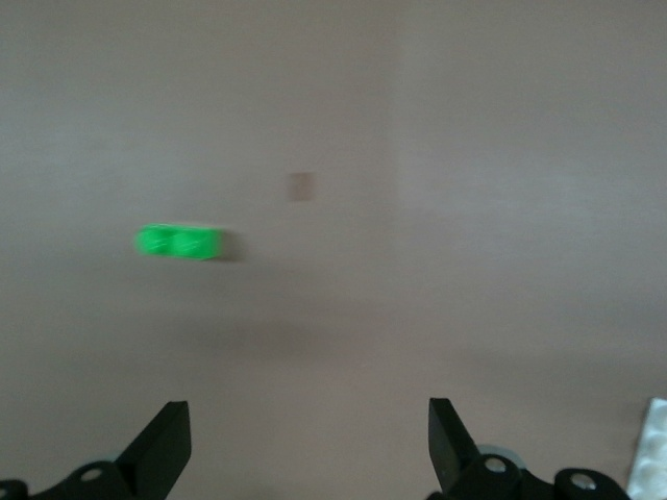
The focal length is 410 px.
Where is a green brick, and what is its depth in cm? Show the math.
Location: (179, 242)
Edges: (136, 237), (221, 245)
Span in pixels = √((221 − 136)² + (245 − 237)²) = 85 px
Actual span ≈ 8.3 cm
Distance = focal length × actual span / span in pixels = 410 × 8.3 / 85 = 40.0 cm
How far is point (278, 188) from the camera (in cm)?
42.7
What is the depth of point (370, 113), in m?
0.416
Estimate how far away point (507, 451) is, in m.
0.429
